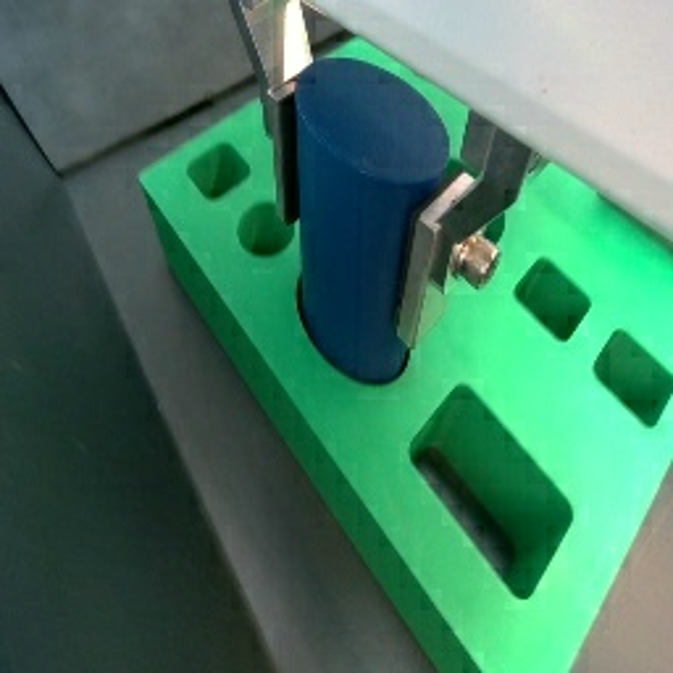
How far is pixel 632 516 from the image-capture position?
14.6 cm

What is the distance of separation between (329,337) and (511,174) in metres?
0.08

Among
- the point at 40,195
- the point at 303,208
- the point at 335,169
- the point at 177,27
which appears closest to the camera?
the point at 335,169

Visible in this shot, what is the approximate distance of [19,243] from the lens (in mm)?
174

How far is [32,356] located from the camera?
0.14 metres

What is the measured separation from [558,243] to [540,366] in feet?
0.19

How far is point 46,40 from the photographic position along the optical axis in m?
0.25

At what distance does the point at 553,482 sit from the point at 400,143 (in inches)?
4.24

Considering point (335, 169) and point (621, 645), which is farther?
point (621, 645)

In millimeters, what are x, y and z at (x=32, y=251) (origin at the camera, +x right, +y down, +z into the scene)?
(-131, -30, 181)

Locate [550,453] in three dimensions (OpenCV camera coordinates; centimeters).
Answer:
(8.4, 3.2, 15.5)

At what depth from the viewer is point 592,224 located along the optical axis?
0.676ft

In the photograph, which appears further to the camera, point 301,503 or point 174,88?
point 174,88

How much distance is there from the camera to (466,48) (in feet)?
0.23

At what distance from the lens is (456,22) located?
0.07m

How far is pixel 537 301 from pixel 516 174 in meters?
0.13

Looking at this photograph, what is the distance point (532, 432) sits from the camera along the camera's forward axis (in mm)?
158

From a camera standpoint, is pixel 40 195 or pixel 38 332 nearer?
pixel 38 332

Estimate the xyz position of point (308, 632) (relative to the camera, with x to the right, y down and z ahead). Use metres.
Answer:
(-0.008, 0.091, 0.170)

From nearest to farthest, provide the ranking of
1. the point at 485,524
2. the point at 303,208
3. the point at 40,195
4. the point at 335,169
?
the point at 335,169 → the point at 303,208 → the point at 485,524 → the point at 40,195

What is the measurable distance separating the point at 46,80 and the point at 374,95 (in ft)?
0.79

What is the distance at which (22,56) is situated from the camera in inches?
9.81

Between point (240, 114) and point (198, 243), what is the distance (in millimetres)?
74
